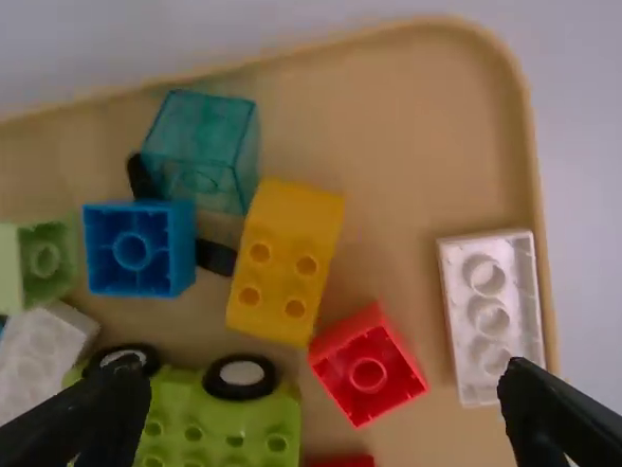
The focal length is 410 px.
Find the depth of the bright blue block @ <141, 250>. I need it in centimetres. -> Approximately 14.7 cm.
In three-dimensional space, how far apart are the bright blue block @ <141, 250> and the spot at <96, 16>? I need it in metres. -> The distance is about 0.093 m.
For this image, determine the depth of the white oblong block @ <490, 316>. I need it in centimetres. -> It's roughly 15.0 cm from the lens.
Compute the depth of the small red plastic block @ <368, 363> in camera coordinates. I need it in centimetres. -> 14.8 cm from the camera.
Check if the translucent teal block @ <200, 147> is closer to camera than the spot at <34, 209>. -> yes
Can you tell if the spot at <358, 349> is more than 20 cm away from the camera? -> no
